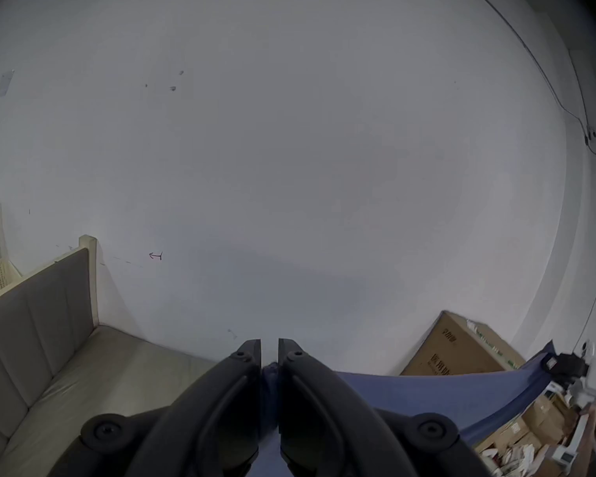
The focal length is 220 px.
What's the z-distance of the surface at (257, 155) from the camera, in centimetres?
60.0 centimetres
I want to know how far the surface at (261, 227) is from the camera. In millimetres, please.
659 millimetres
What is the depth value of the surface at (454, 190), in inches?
28.8 inches
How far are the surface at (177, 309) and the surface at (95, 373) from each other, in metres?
0.396 metres
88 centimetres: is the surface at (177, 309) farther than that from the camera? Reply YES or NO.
NO
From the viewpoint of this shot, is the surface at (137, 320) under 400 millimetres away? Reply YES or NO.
NO
